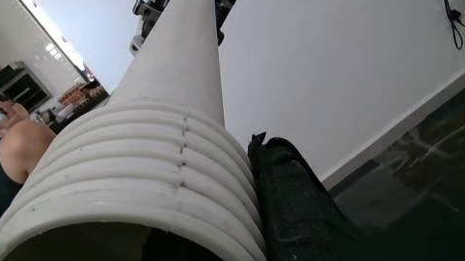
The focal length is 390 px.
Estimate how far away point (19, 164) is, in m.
1.026
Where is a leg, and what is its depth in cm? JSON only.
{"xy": [26, 141], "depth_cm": 102.3}
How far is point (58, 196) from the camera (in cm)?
5.8
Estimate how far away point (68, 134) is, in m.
0.073
